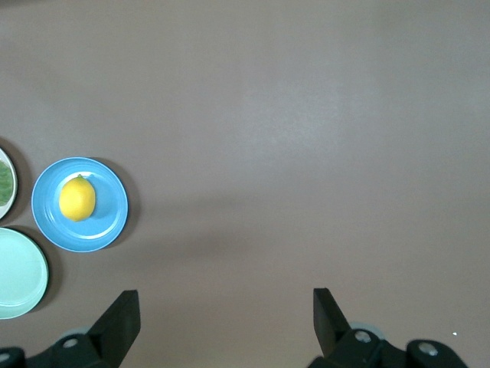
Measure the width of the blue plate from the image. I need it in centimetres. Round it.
20

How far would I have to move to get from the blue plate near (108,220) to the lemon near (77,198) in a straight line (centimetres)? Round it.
8

